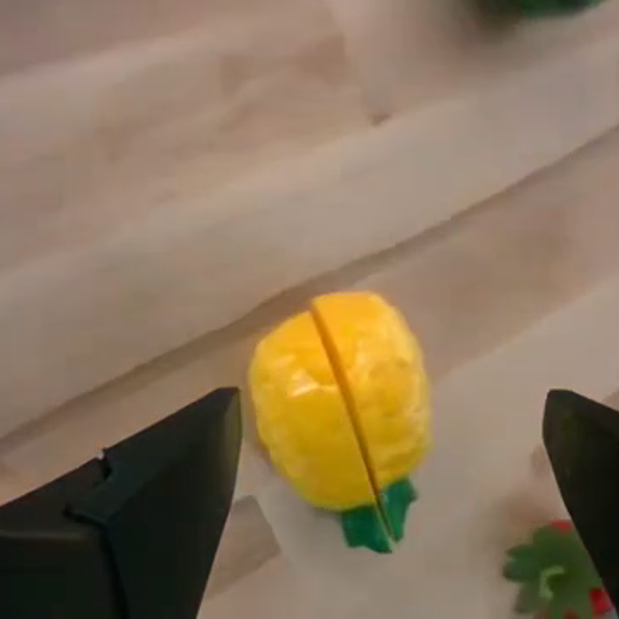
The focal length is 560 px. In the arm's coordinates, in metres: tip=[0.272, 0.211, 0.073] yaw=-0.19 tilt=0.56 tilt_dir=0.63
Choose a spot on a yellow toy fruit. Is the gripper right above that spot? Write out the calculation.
Yellow toy fruit: at (337, 380)
Where the gripper would land: (341, 398)
Offset right in the picture ≈ -0.001 m
Offset up in the picture ≈ 0.004 m
Picture right, in the arm's axes = (cos(yaw), sin(yaw)) = (cos(-0.19), sin(-0.19)) = (0.982, -0.189)
Picture up, in the arm's axes = (-sin(yaw), cos(yaw)) = (0.189, 0.982)
Move = offset right × picture right + offset up × picture up = -0.001 × (0.982, -0.189) + 0.004 × (0.189, 0.982) = (0.000, 0.004) m
Goal = tip + move = (0.272, 0.211) + (0.000, 0.004) = (0.272, 0.215) m
Length of the move = √(0.000² + 0.004²) = 0.004 m
Lined up (within 0.02 m)? 0.004 < 0.02, so yes
